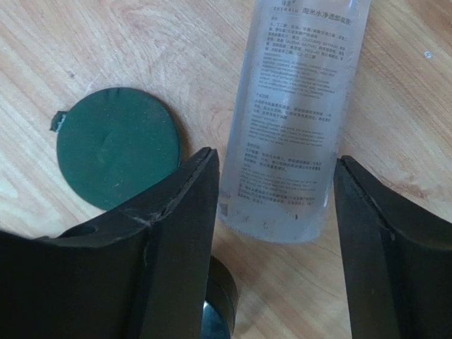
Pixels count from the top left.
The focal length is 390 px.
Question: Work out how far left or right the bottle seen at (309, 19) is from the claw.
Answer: right: 1.0 centimetres

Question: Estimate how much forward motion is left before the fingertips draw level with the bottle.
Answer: 2.2 centimetres

